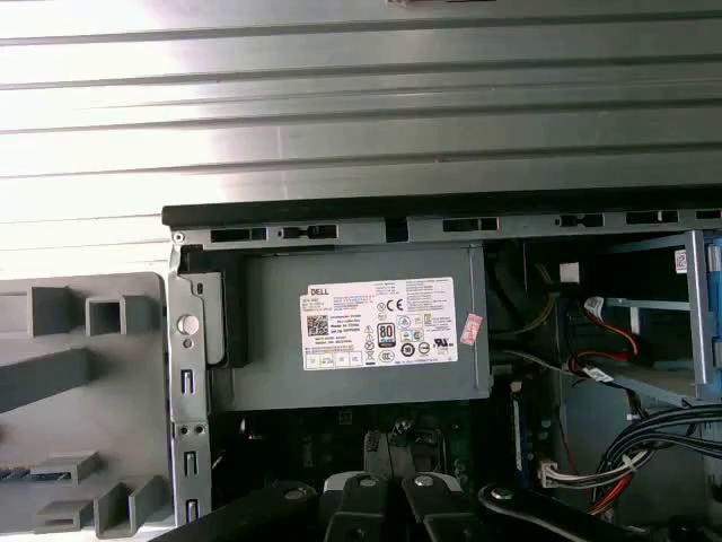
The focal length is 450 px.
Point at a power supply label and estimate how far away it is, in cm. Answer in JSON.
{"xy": [381, 322], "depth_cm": 22.4}
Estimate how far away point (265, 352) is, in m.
0.222
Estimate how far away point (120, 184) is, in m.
0.379
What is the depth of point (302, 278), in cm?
22.4
